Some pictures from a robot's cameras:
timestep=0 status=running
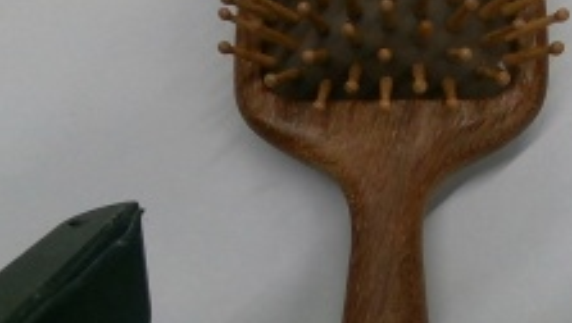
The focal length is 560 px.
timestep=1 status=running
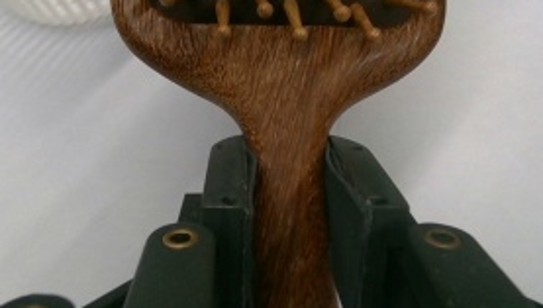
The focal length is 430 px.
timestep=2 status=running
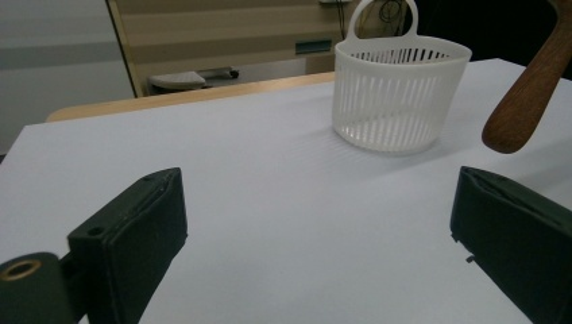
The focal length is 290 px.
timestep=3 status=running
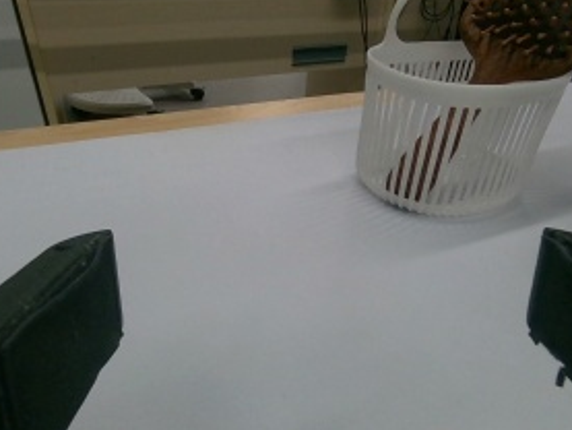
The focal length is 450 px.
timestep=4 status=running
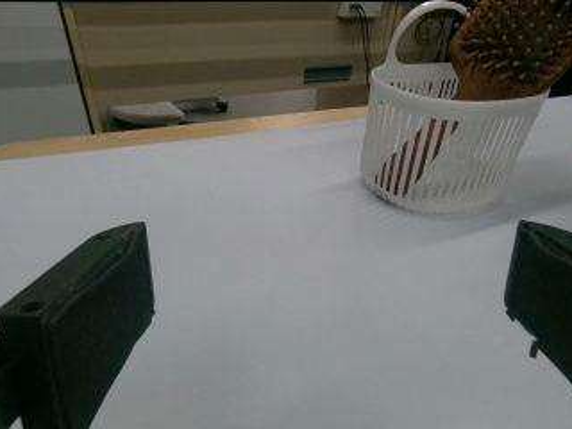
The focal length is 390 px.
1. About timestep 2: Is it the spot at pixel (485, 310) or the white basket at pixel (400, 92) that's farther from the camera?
white basket at pixel (400, 92)
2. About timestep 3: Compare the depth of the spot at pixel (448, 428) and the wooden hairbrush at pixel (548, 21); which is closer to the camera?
spot at pixel (448, 428)
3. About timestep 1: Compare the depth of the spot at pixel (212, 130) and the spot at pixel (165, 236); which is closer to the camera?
spot at pixel (165, 236)
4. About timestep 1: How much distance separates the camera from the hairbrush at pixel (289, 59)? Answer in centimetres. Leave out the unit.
8.7
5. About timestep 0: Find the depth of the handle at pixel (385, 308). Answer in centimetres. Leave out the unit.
12.4
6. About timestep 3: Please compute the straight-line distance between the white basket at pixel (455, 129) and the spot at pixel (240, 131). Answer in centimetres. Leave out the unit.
20.7
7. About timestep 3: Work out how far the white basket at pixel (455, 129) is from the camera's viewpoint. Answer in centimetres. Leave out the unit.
26.8
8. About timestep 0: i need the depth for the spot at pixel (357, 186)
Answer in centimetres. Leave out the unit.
13.7
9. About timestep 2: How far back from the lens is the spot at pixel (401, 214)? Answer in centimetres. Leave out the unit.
23.5
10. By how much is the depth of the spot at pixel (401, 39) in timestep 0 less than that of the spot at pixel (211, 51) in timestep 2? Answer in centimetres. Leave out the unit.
124.7
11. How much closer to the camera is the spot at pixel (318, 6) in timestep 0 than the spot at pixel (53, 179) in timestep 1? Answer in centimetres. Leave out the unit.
3.5
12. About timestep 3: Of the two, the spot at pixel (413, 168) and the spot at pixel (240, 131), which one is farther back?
spot at pixel (240, 131)
